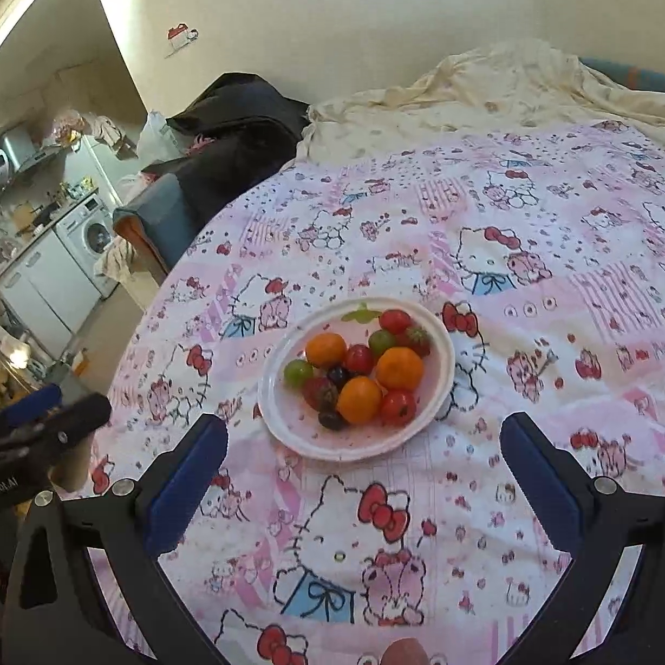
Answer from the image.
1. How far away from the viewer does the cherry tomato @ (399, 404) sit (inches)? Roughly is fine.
11 in
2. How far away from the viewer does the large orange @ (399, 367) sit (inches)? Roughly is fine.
12 in
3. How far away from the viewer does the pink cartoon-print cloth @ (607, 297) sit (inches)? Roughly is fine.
11 in
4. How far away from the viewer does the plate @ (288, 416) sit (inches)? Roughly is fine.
12 in
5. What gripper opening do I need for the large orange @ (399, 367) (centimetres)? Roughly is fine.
4 cm
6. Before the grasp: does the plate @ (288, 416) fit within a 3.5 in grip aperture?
no
